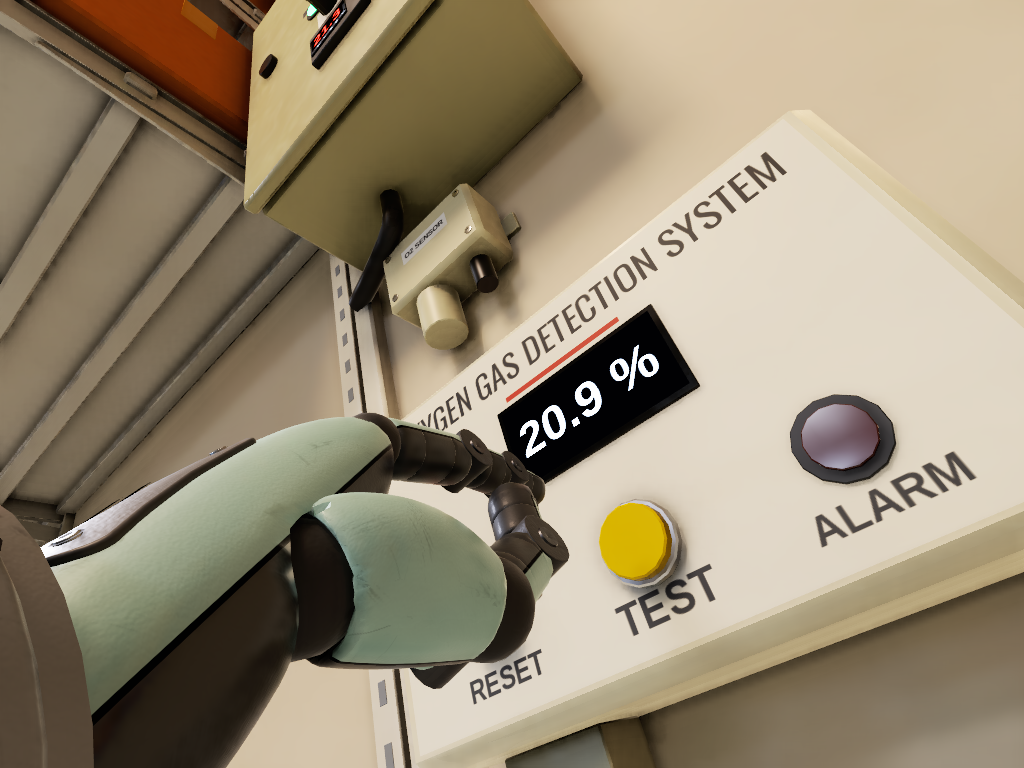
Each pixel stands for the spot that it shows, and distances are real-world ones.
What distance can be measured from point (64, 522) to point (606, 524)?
49.94 inches

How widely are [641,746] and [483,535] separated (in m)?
0.126

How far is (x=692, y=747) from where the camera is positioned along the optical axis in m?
0.277

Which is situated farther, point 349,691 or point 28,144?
point 28,144

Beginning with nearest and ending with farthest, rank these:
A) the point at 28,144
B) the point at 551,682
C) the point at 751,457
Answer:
the point at 751,457 < the point at 551,682 < the point at 28,144

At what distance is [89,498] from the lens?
1.076 meters

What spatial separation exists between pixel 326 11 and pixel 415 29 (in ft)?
0.526

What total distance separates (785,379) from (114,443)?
1.136 metres

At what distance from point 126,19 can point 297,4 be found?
0.188 metres

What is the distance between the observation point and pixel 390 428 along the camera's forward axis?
0.403ft

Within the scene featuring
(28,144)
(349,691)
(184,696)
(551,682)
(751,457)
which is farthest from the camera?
(28,144)

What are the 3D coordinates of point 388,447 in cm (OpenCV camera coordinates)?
(-2.5, 1.3, 11.1)

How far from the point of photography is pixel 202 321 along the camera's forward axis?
842mm

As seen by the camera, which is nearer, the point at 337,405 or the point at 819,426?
the point at 819,426

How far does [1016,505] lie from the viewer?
0.158 m

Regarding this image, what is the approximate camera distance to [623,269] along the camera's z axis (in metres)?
0.280

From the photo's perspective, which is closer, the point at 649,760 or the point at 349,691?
the point at 649,760

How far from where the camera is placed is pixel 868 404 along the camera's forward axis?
0.618 ft

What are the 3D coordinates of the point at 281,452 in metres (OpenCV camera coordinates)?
(-0.036, 0.011, 0.086)

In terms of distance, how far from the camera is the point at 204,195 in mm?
694

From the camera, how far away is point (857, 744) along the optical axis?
23.8 centimetres

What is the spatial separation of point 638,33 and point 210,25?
1.910 feet

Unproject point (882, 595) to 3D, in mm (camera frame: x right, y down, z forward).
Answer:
(118, 68, 175)
